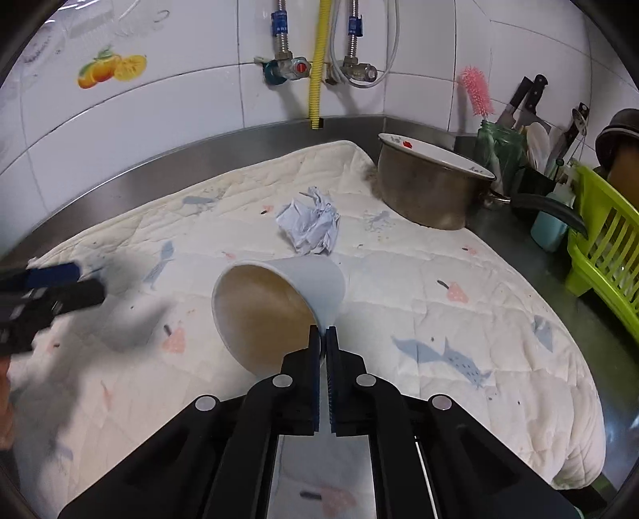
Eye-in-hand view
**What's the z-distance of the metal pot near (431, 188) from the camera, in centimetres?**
27.6 cm or so.

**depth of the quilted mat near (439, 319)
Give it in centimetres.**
Roughly 20.0 cm from the viewpoint.

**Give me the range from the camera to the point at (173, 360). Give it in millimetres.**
I'd estimate 170 mm.

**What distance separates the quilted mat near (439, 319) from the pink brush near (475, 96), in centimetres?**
Approximately 40.6 cm.

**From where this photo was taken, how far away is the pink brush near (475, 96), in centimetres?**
28.6 cm from the camera.

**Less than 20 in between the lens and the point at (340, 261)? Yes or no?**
yes

